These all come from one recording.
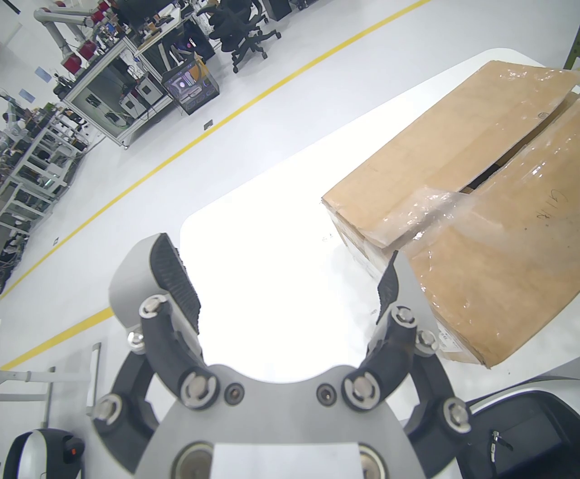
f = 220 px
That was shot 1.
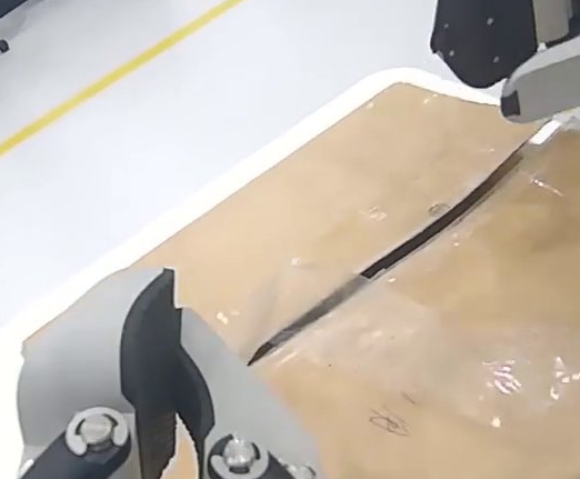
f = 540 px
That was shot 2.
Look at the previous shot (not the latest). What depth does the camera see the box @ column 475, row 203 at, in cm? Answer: roughly 21 cm
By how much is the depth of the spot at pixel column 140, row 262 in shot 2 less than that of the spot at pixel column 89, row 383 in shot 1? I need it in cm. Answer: 107 cm
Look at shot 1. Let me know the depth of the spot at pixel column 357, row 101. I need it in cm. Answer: roughly 148 cm
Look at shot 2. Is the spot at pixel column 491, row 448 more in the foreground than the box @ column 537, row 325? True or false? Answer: true
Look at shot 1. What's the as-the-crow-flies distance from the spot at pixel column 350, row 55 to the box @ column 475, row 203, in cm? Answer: roughly 221 cm
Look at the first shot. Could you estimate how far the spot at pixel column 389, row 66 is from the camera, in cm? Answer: roughly 150 cm
